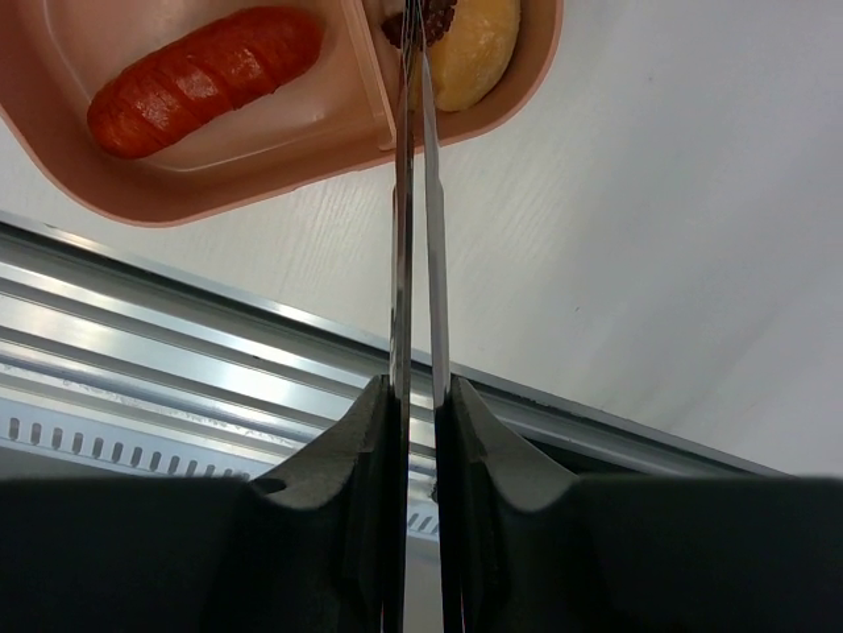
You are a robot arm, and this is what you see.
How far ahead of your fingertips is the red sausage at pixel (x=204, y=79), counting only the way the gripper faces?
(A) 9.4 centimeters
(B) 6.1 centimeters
(A) 9.4 centimeters

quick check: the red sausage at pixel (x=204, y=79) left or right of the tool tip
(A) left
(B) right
(A) left

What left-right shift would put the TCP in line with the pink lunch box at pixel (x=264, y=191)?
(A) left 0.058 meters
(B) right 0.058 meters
(A) left 0.058 meters

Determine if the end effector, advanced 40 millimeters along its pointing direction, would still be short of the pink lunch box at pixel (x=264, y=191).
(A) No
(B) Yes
(B) Yes

